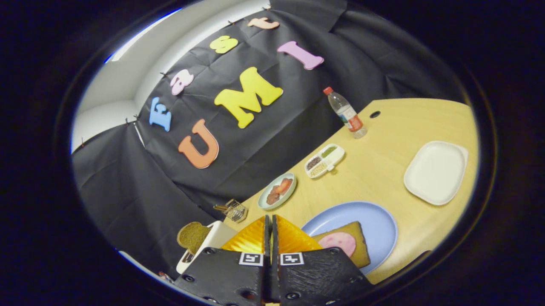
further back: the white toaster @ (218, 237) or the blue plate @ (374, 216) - The white toaster
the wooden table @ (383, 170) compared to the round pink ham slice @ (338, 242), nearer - The round pink ham slice
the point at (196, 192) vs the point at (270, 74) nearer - The point at (270, 74)
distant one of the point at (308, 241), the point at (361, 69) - The point at (361, 69)
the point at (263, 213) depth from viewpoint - 0.508 metres
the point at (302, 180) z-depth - 0.530 metres
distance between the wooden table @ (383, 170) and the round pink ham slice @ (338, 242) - 0.216 metres
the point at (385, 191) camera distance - 0.198 metres
